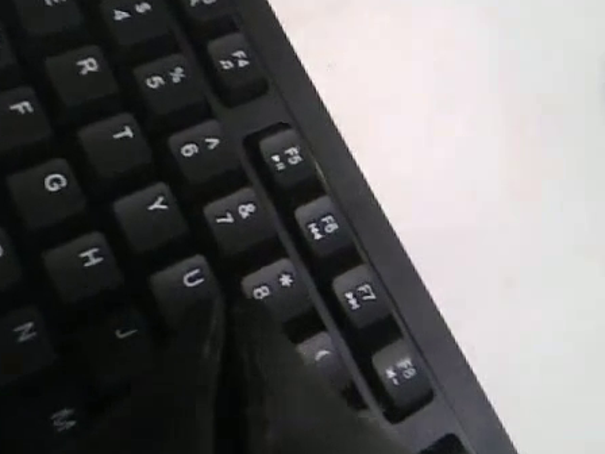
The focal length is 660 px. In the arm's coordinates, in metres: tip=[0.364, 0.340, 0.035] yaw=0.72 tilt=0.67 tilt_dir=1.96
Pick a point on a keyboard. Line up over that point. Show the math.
Keyboard: pixel (101, 149)
Where the gripper would land: (187, 380)
Gap right in the picture ≈ -0.022 m
Gap up in the picture ≈ 0.052 m
Picture right, in the arm's axes = (cos(yaw), sin(yaw)) = (cos(0.72), sin(0.72)) = (0.752, 0.659)
Picture up, in the arm's axes = (-sin(yaw), cos(yaw)) = (-0.659, 0.752)
Move = gap right × picture right + gap up × picture up = -0.022 × (0.752, 0.659) + 0.052 × (-0.659, 0.752) = (-0.051, 0.025) m
Target = tip + move = (0.364, 0.340) + (-0.051, 0.025) = (0.313, 0.365) m
Distance to move = √((-0.051)² + 0.025²) = 0.057 m
Already lined up (within 0.02 m)? 0.057 ≥ 0.02, so no
